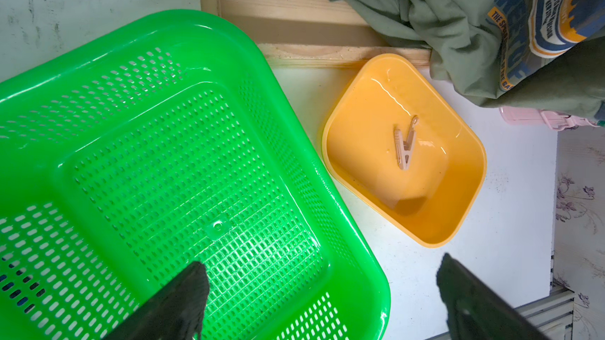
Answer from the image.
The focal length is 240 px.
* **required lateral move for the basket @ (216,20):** Left
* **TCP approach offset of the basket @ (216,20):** 15 centimeters
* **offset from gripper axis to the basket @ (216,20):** Left: 9 centimeters, up: 8 centimeters
